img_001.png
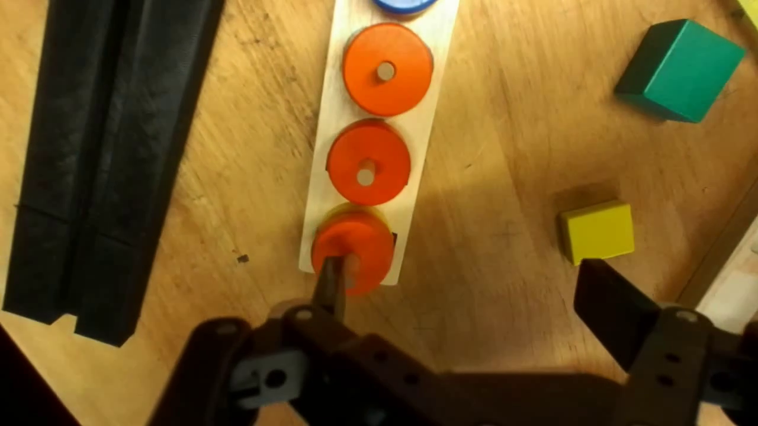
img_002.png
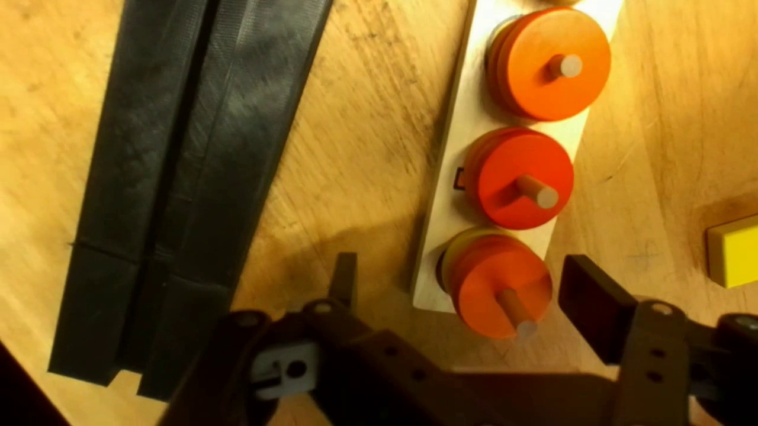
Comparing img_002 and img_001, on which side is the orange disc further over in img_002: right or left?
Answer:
right
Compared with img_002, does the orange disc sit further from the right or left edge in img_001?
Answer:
right
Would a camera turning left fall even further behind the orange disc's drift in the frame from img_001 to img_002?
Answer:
yes
